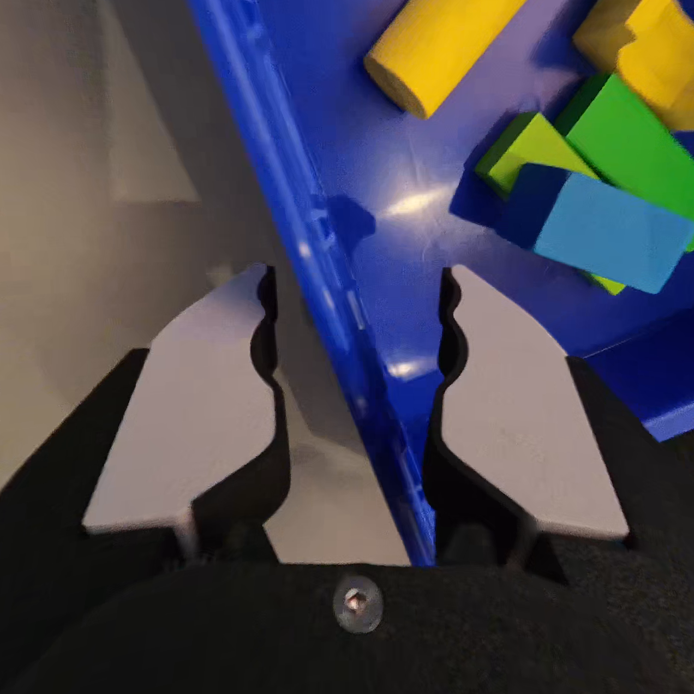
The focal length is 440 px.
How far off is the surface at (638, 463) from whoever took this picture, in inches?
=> Around 2.8 in.
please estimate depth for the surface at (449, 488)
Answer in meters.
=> Looks like 0.075 m.
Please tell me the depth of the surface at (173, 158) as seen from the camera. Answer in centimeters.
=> I'd say 15.8 cm.
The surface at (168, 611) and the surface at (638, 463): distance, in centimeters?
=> Straight line: 7.0 cm.
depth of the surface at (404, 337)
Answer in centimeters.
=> The surface at (404, 337) sits about 20.7 cm away.
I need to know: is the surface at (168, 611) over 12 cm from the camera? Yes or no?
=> no
